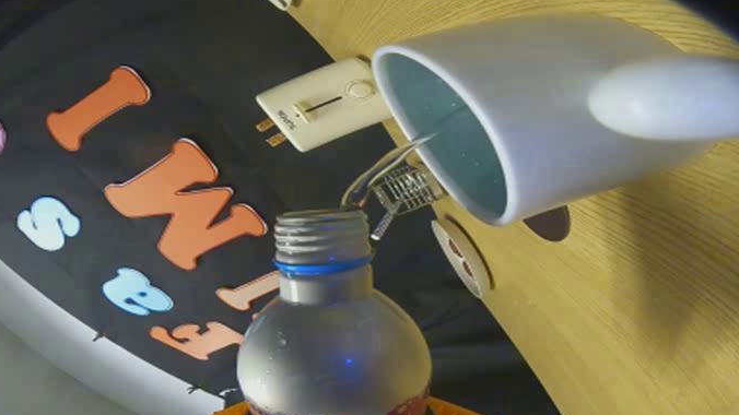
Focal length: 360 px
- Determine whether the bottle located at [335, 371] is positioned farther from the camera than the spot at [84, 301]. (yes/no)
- no
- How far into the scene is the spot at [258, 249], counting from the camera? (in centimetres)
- The camera is 98.3 centimetres from the spot at [258, 249].
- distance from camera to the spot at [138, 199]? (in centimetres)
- Looks like 76.4 centimetres.
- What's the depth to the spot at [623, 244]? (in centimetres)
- 17.6 centimetres from the camera.
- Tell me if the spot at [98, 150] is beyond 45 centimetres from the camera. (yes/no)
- yes
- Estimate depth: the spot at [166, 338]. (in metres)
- Its depth is about 1.082 metres.
